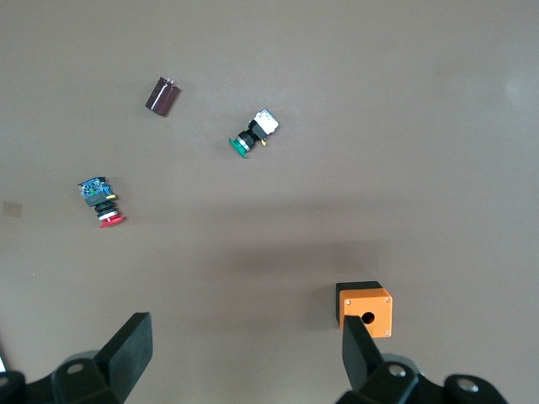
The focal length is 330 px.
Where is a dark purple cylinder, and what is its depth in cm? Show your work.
Location: (162, 98)
Endpoints: (154, 112), (172, 80)
Span in pixels = √((172 − 154)² + (112 − 80)²) = 37 px
Actual span ≈ 5.5 cm
Distance from the camera = focal length × actual span ÷ span in pixels = 330 × 5.5 ÷ 37 = 49.1 cm
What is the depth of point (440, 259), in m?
0.57
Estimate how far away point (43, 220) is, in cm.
54.3
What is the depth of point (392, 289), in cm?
57.8
